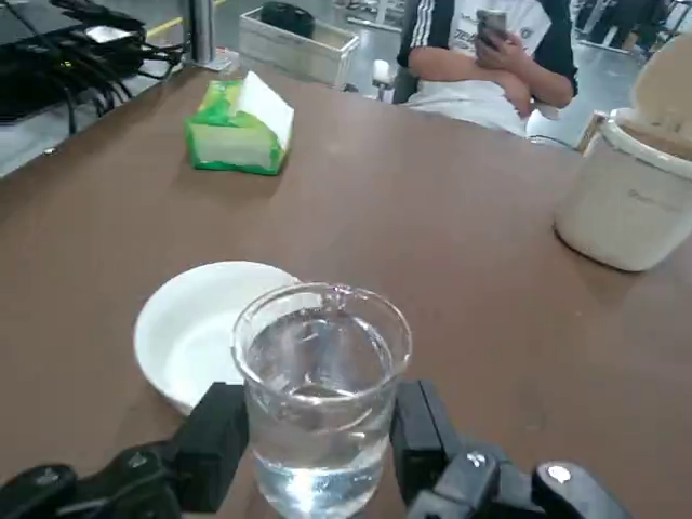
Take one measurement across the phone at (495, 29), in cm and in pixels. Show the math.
Actual span ≈ 6.9 cm
Edges: (478, 29), (506, 29)
Apparent span = 506 - 478 = 28 px
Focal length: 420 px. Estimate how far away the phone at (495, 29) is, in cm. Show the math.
Distance from the camera = focal length * actual span / apparent span = 420 * 6.9 / 28 = 103.5 cm
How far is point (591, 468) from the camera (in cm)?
28.9
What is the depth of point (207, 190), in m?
0.447
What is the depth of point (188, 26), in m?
0.660
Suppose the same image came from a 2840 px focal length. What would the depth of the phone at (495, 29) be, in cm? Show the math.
Distance from the camera = focal length * actual span / apparent span = 2840 * 6.9 / 28 = 699.9 cm
